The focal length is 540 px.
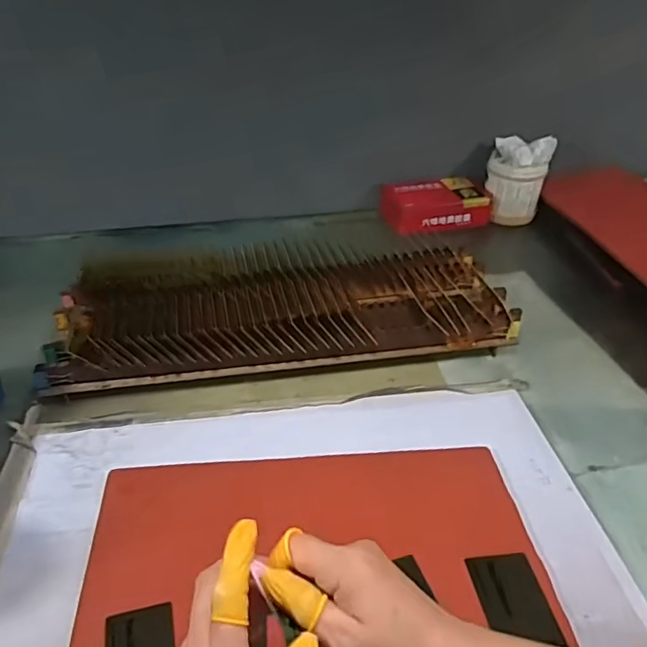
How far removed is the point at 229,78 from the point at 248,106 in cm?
8.2

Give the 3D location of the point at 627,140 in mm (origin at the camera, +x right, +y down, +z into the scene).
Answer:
(676, -413, 1288)

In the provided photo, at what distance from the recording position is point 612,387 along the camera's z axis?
2.209 ft

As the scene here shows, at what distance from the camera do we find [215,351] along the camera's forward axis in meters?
0.60

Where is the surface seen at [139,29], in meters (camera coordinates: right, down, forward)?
(-0.429, -0.684, 1.213)

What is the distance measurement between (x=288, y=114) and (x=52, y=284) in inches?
30.13

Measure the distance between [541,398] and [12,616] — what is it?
0.57 m

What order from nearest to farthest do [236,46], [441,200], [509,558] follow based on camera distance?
[509,558] < [441,200] < [236,46]

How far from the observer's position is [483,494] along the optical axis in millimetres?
531

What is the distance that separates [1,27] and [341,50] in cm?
78.8

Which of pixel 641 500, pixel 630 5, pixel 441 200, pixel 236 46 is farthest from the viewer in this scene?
pixel 236 46

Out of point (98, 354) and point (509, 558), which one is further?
point (98, 354)

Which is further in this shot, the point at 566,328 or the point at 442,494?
the point at 566,328

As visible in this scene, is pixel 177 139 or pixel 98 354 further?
pixel 177 139

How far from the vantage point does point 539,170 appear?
3.083 ft

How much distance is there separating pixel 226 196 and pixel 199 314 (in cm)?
87.4

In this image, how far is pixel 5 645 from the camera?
0.41 meters

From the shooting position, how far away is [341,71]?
4.622 ft

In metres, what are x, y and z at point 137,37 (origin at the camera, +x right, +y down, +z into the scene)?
(-0.435, -0.666, 1.216)

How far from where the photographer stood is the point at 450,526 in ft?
1.64

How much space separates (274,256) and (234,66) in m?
0.86

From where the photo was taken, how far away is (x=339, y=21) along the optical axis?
136.0 cm

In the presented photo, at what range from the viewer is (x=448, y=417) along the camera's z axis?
0.62 metres
